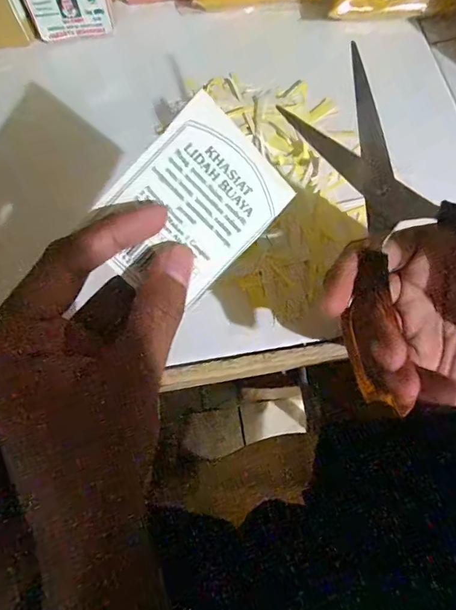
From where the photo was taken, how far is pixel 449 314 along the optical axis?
22.8cm

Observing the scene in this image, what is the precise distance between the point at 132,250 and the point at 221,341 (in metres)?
0.100

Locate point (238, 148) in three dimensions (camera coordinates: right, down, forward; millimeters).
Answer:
(5, -67, 183)

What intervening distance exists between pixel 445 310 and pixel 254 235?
116 millimetres

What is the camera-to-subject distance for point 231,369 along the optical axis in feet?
0.850

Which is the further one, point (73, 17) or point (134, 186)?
point (73, 17)

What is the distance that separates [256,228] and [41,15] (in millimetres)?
274

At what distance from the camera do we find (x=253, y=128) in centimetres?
31.1

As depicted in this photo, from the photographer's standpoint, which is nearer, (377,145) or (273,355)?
(377,145)

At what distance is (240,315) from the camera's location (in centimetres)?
27.0

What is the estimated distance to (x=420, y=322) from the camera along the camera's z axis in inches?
8.84

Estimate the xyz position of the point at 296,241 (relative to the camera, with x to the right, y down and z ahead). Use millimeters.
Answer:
(45, -42, 283)

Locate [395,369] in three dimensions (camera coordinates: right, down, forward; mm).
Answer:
(71, 27, 181)

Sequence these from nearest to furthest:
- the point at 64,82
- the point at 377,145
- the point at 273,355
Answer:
the point at 377,145
the point at 273,355
the point at 64,82

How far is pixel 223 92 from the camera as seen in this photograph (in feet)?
1.075

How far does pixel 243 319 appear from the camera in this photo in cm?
27.0

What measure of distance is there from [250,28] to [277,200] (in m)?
0.260

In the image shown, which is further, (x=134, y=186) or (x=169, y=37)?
(x=169, y=37)

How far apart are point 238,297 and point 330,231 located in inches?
2.96

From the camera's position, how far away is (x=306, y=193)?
292mm

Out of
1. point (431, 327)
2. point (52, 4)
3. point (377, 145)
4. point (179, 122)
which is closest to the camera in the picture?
point (179, 122)

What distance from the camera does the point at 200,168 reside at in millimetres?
182

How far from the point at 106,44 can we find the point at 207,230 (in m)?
0.270
